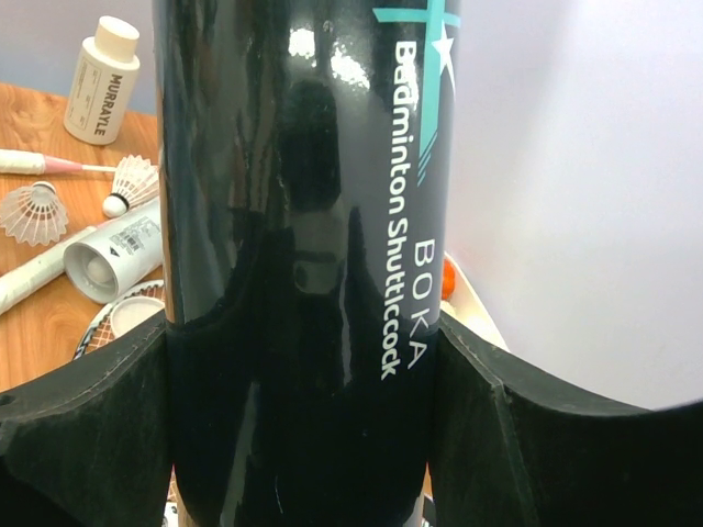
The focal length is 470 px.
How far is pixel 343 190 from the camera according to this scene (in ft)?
0.272

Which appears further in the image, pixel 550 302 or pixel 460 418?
pixel 550 302

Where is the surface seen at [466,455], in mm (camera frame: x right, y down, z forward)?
(24, 40, 101)

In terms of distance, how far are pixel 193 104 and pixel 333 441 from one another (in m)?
0.070

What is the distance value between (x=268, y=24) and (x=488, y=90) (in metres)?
0.752

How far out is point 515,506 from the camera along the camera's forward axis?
0.079 m

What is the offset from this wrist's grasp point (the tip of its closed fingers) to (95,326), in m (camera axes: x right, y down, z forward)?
(-0.215, 0.041, 0.264)

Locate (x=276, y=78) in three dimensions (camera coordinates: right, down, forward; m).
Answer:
(-0.013, -0.031, 0.077)

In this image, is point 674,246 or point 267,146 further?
point 674,246

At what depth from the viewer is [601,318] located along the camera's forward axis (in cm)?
64.0

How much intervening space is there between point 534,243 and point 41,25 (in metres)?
0.758

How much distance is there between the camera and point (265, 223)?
0.083m

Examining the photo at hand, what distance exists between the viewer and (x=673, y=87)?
59.3 cm

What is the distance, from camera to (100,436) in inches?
3.21

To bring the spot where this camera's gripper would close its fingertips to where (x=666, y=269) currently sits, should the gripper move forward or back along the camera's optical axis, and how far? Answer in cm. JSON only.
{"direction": "forward", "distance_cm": 44.7}

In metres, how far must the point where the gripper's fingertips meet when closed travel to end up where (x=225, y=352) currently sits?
0.057

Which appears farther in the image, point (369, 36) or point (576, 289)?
point (576, 289)

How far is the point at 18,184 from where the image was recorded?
1.596 ft

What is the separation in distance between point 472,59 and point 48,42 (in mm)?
641

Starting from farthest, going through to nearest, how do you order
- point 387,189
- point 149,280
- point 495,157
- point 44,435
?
point 495,157 → point 149,280 → point 387,189 → point 44,435

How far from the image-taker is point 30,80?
0.641 meters

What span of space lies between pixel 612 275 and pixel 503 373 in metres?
0.618

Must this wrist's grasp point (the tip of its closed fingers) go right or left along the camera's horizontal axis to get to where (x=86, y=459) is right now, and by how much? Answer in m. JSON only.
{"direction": "left", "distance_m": 0.024}

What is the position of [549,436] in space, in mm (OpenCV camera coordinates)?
(27, 24, 69)

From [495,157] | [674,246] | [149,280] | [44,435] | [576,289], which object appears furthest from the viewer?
[495,157]

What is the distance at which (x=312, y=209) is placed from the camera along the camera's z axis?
8.3 centimetres

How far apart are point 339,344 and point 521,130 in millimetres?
708
